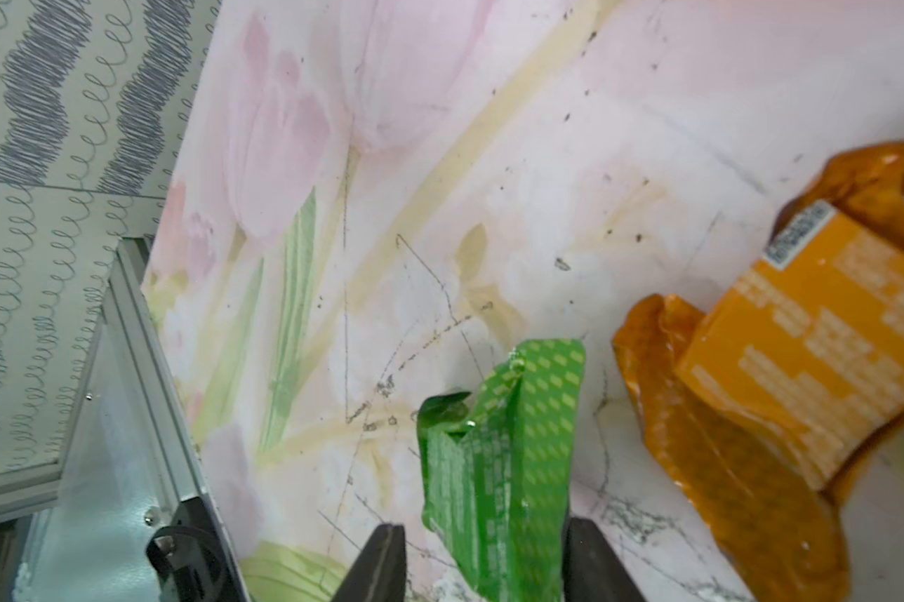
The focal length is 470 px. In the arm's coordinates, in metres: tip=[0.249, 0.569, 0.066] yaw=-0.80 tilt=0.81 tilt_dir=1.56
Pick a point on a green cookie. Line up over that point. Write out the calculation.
Green cookie: pixel (505, 449)
Spot straight below the gripper: (581, 484)
Offset right in the picture ~ -0.006 m
Offset up in the picture ~ 0.014 m
Picture right, in the arm's axes = (cos(yaw), sin(yaw)) = (cos(-0.80), sin(-0.80)) = (0.697, -0.717)
Picture up, in the arm's axes = (-sin(yaw), cos(yaw)) = (0.717, 0.697)
Move = offset right * picture right + offset up * picture up = -0.006 * (0.697, -0.717) + 0.014 * (0.717, 0.697) = (0.006, 0.014) m
New position = tip + move = (0.249, 0.569) + (0.006, 0.014) = (0.255, 0.583) m
Distance to move = sqrt(0.006**2 + 0.014**2) = 0.015 m
Already lined up (within 0.02 m)? 0.015 < 0.02, so yes
